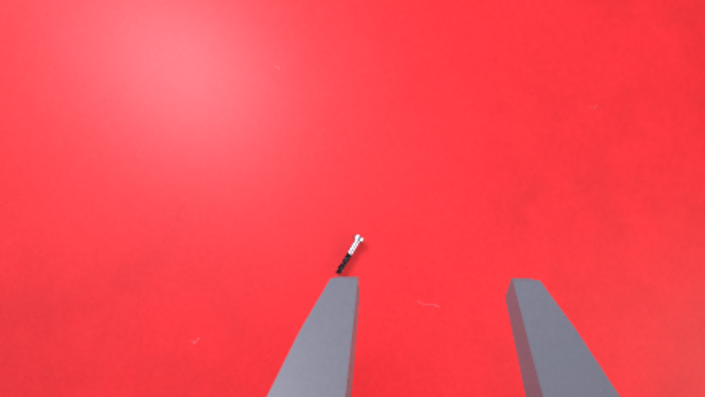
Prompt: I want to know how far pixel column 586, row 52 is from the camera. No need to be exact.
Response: Estimated at 23 cm.

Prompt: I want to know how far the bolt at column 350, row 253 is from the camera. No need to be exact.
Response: Estimated at 19 cm.

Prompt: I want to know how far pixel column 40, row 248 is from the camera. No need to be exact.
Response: Estimated at 20 cm.

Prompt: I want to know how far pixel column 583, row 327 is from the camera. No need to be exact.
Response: Estimated at 19 cm.

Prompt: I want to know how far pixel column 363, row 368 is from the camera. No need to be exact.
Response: Estimated at 18 cm.

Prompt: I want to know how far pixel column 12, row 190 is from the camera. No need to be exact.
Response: Estimated at 21 cm.

